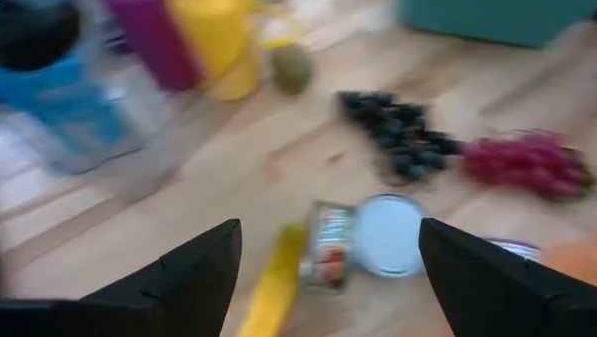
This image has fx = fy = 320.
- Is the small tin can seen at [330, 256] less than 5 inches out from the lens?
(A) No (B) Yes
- (A) No
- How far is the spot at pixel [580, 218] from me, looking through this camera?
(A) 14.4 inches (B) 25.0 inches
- (A) 14.4 inches
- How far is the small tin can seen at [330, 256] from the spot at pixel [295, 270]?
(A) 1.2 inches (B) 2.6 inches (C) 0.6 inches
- (B) 2.6 inches
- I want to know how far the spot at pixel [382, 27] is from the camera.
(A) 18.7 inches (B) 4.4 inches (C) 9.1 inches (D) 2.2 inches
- (A) 18.7 inches
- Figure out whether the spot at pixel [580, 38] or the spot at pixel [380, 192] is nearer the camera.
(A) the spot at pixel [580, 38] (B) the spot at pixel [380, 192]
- (B) the spot at pixel [380, 192]
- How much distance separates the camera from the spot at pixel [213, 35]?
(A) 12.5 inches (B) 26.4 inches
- (A) 12.5 inches
